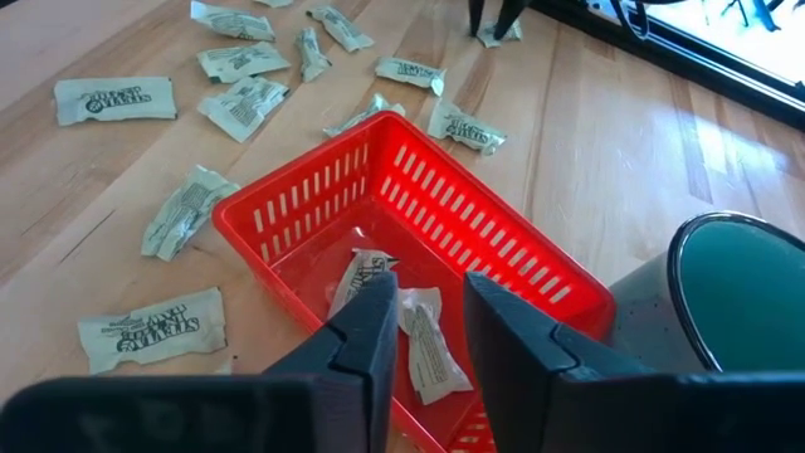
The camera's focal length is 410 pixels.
Quick check: the packet near (x=174, y=327) wider than 10 millimeters? yes
Find the distance between the packet near (x=174, y=327) and the camera. The packet near (x=174, y=327) appears at a camera distance of 181 millimeters.
